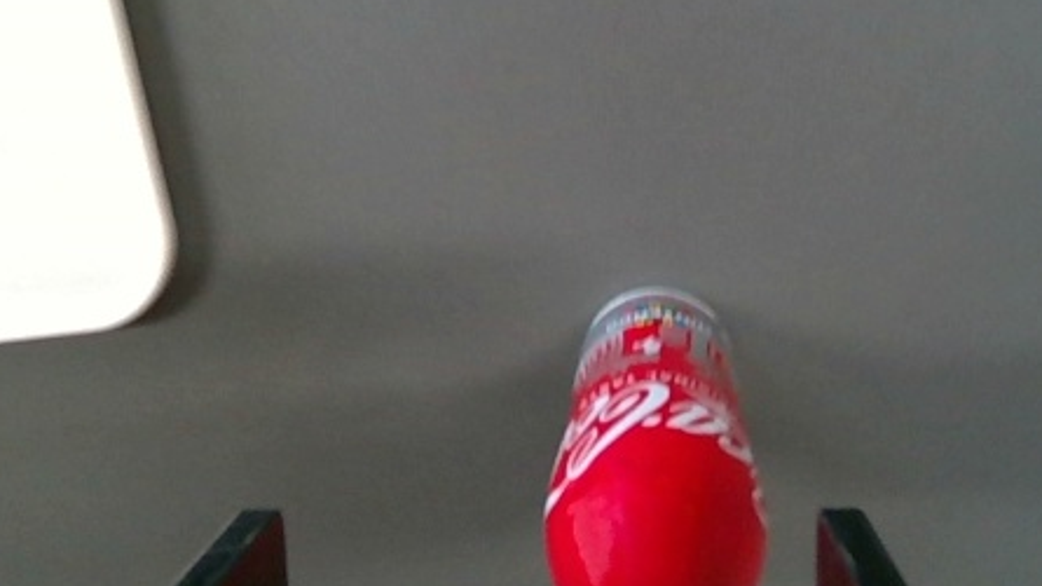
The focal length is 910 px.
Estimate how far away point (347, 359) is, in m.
0.306
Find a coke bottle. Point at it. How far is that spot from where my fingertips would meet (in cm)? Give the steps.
Where the fingertips would meet: at (541, 527), depth: about 15.5 cm
Coke bottle: at (652, 554), depth: about 16.8 cm
Forward = object depth - fingertip depth = 16.8 - 15.5 = 1.3 cm
Right of the fingertips: about 2.0 cm
Down from the fingertips: about 0.9 cm
Straight-line distance = sqrt(forward^2 + right^2 + down^2) = sqrt(1.3^2 + 2.0^2 + 0.9^2) = 2.5 cm
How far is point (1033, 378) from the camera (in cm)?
30.3
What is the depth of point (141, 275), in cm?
29.9
